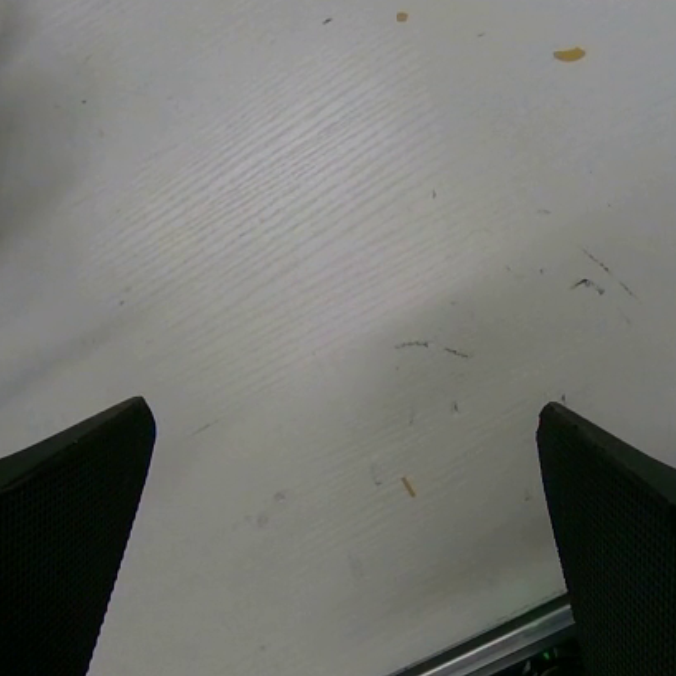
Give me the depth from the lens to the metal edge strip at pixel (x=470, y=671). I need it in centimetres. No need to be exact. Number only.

32

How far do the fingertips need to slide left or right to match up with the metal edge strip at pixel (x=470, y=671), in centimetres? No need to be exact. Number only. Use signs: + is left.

-6

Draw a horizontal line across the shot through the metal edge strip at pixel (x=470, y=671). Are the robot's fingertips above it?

yes

